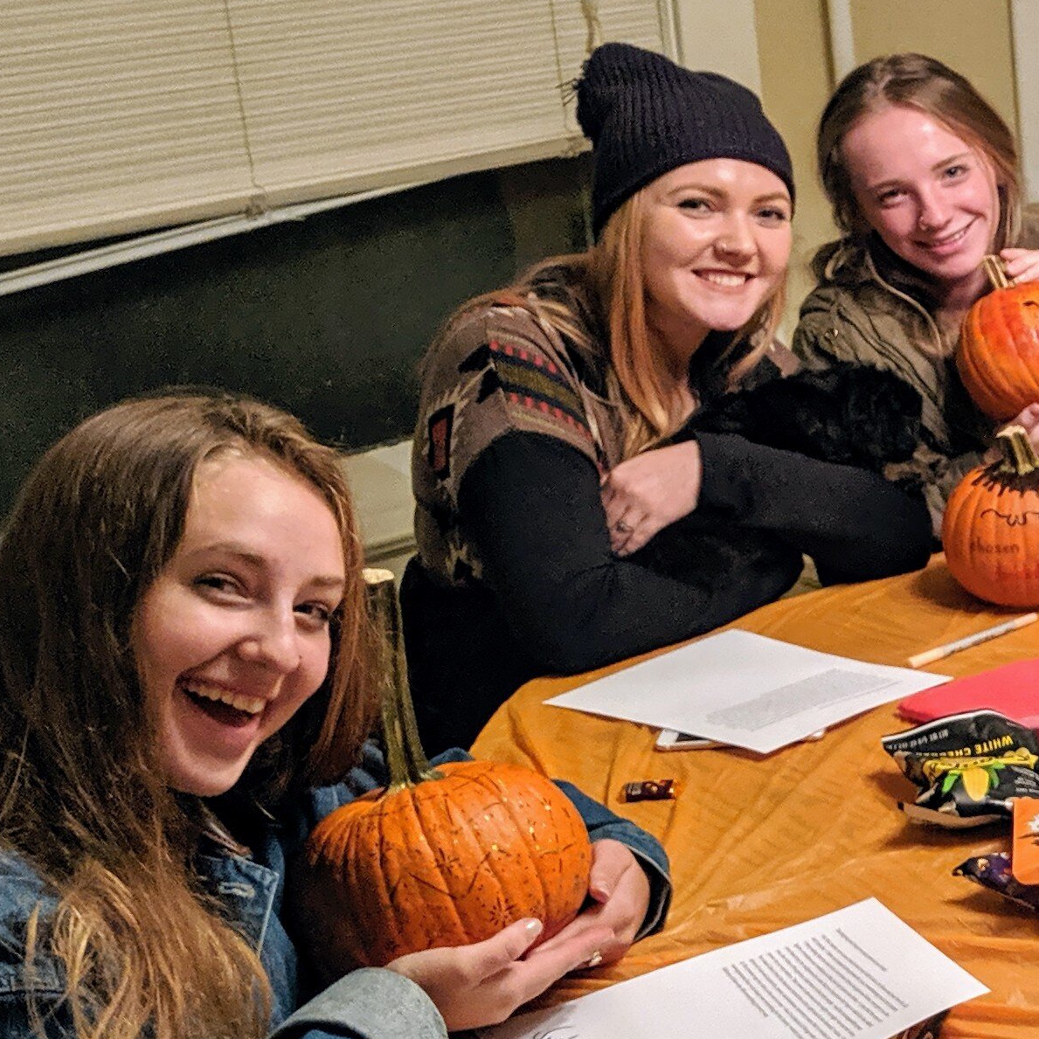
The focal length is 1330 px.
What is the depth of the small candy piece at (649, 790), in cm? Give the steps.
Edge pixels: (621, 792), (677, 788)
Physical size ≈ 5.8 cm
Apparent size = √((677 - 621)² + (792 - 788)²) = 56 px
Depth = focal length · physical size / apparent size = 1330 · 5.8 / 56 = 137.8 cm
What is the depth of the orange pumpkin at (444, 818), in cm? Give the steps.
Edge pixels: (381, 569), (381, 967)
Physical size ≈ 32.4 cm
Apparent size = 967 - 569 = 398 px
Depth = focal length · physical size / apparent size = 1330 · 32.4 / 398 = 108.3 cm
